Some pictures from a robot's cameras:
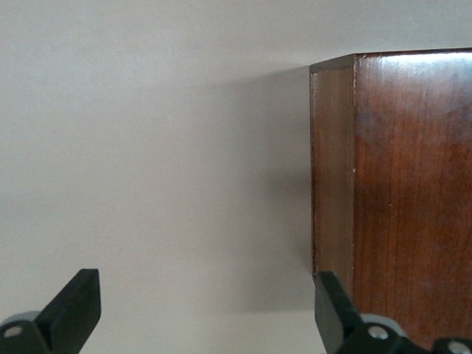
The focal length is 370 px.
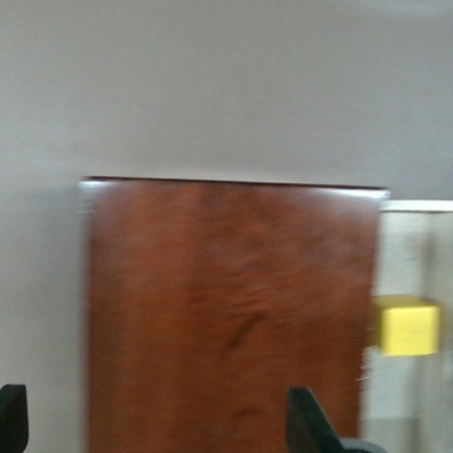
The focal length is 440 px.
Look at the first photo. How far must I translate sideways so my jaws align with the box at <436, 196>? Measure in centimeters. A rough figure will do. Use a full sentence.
To line the gripper up with the box at <436, 196>, it needs to move 22cm right.
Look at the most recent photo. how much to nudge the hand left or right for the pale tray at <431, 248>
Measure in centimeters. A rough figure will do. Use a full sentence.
To line the gripper up with the pale tray at <431, 248>, it needs to move 27cm right.
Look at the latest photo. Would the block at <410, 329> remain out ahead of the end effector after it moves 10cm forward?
Yes
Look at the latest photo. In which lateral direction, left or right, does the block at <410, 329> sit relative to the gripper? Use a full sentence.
With respect to the fingers, the block at <410, 329> is located on the right.
